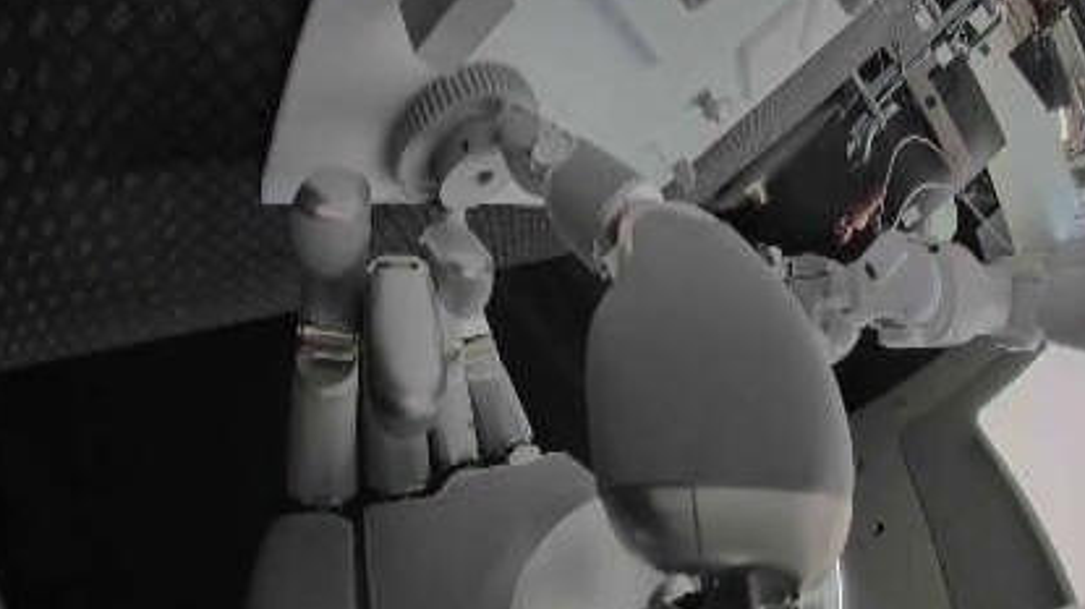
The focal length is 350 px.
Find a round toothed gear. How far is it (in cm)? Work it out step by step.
Position in the image: (466, 105)
Endpoints: (395, 170), (517, 71)
Size in the image = √((517 − 395)² + (170 − 71)²) = 157 px
Real size ≈ 5.3 cm
Depth = focal length × real size ÷ size in the image = 350 × 5.3 ÷ 157 = 11.8 cm
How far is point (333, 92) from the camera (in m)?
0.090
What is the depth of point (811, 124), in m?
1.083
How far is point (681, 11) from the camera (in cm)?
12.0
